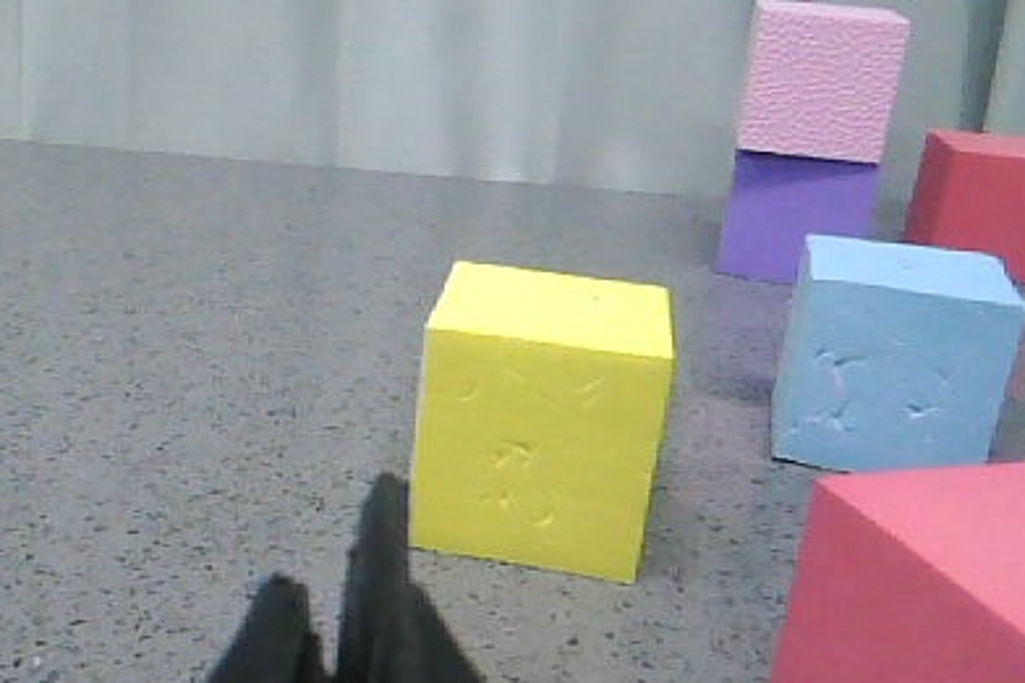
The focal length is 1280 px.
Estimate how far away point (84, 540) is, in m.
0.327
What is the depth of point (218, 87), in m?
0.747
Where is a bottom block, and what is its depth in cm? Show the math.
Location: (785, 197)
Edges: (789, 281), (805, 159)
Span in the image = sqrt((805 - 789)**2 + (281 - 159)**2) = 123 px
Physical span ~ 5.6 cm
Depth = focal length * physical span / span in the image = 1280 * 5.6 / 123 = 58.3 cm
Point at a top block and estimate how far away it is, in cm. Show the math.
Location: (827, 61)
Edges: (815, 154), (831, 6)
Span in the image = sqrt((831 - 815)**2 + (154 - 6)**2) = 149 px
Physical span ~ 6.2 cm
Depth = focal length * physical span / span in the image = 1280 * 6.2 / 149 = 53.3 cm
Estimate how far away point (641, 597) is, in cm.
32.1
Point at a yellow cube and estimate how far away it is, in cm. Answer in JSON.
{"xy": [547, 367], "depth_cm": 31.0}
